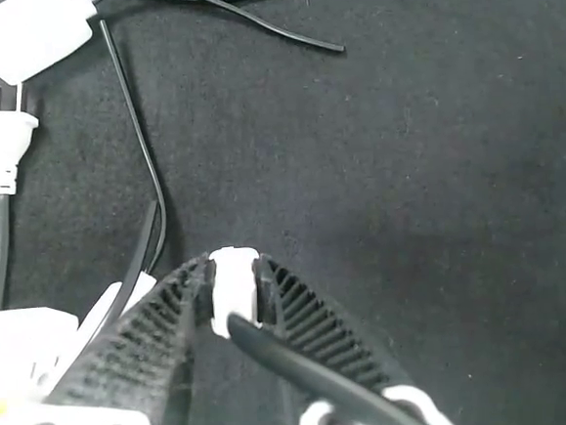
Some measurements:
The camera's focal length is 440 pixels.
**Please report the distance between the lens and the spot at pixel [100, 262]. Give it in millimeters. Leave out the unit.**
200

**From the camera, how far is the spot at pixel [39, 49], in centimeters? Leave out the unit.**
20.9

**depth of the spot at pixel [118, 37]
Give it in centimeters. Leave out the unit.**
22.4

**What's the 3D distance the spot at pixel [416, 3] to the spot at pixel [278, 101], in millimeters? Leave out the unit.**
88

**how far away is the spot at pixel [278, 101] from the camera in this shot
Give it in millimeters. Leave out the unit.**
217

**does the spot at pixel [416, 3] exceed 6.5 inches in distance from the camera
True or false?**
true

